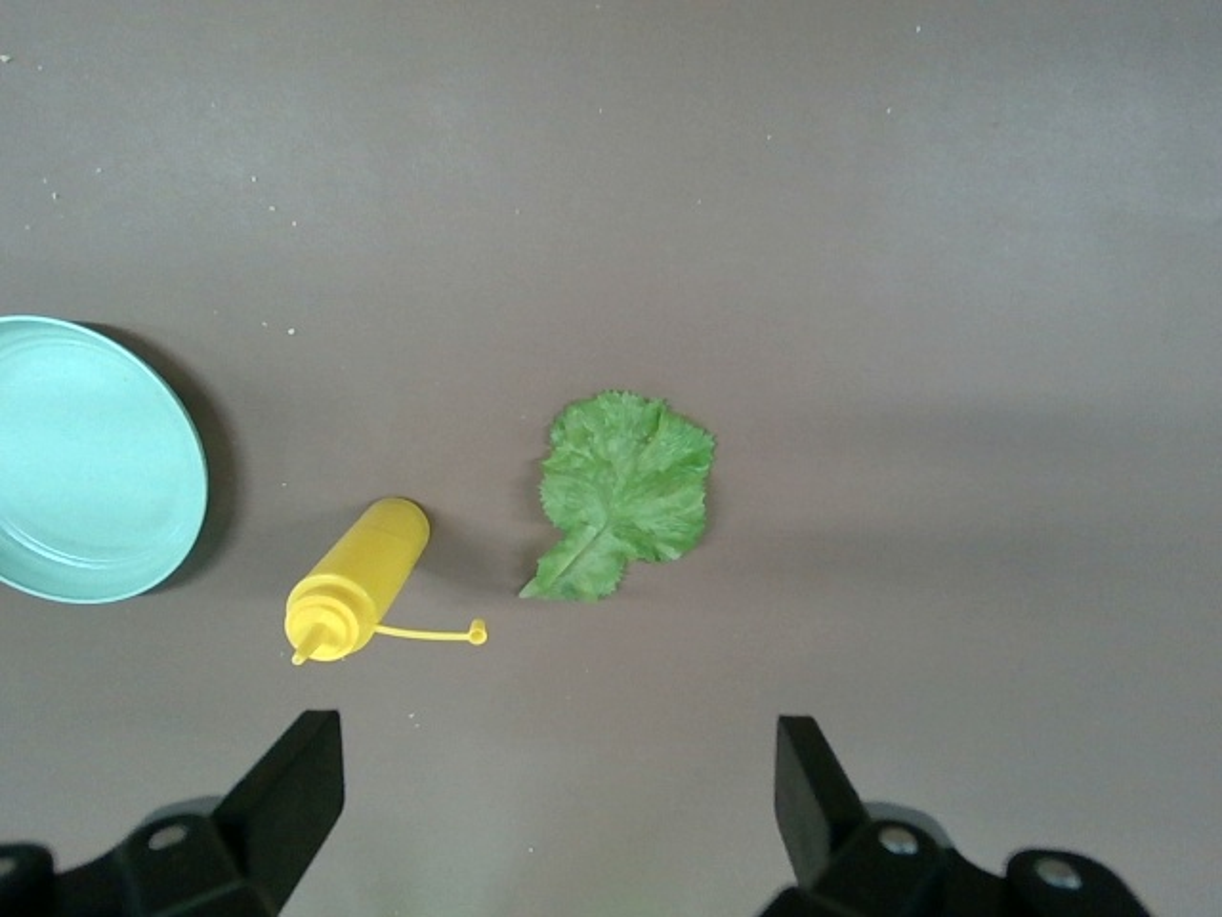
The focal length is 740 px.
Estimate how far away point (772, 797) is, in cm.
57.9
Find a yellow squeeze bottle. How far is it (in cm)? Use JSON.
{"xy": [359, 572], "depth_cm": 40.2}
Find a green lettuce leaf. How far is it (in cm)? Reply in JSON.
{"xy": [623, 488], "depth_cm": 49.7}
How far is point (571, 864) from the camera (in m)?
0.602
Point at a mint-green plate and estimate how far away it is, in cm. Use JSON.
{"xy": [84, 461], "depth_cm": 50.9}
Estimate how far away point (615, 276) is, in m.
0.473
